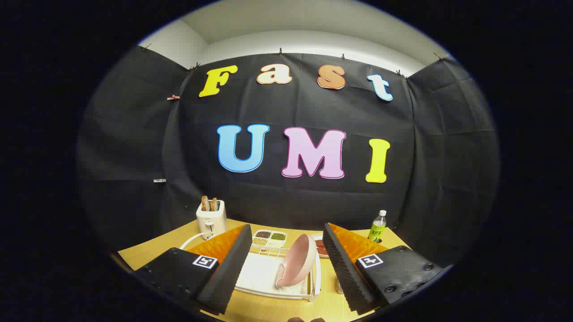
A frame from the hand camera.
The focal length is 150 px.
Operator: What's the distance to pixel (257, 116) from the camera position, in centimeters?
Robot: 79.0
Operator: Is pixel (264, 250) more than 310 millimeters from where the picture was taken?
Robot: yes
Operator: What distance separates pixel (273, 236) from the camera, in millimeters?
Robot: 619
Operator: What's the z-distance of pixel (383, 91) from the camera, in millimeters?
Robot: 769
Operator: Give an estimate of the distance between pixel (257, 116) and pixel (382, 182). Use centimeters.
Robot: 88.2
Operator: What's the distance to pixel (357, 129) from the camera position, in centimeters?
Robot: 78.1
